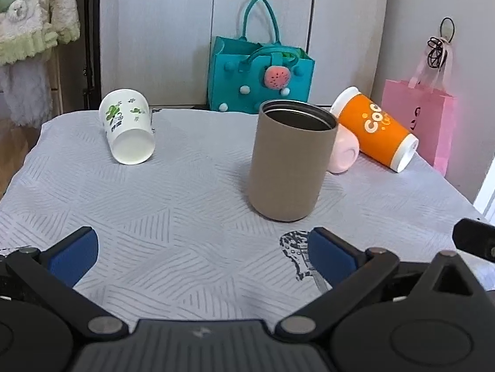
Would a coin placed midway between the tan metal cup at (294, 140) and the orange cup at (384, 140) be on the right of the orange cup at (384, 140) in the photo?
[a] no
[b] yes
a
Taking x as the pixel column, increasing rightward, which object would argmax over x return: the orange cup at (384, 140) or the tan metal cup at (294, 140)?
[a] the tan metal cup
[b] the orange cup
b
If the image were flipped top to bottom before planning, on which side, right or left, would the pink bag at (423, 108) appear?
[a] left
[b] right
b
